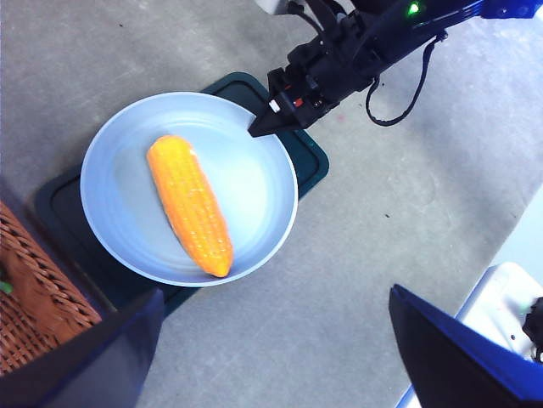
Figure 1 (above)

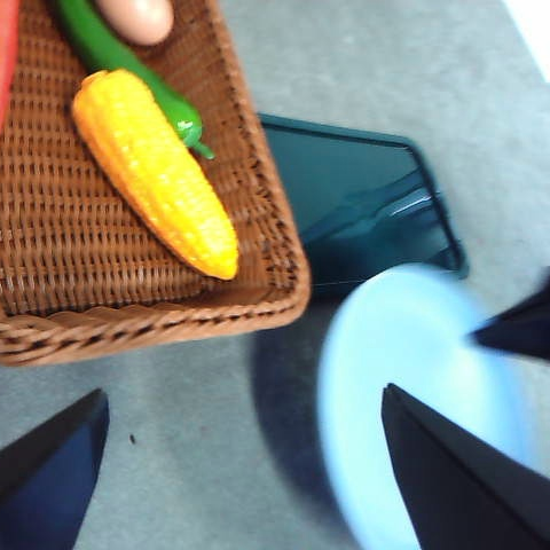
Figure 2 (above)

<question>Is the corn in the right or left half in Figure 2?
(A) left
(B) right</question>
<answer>A</answer>
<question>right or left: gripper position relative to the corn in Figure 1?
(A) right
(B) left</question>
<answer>A</answer>
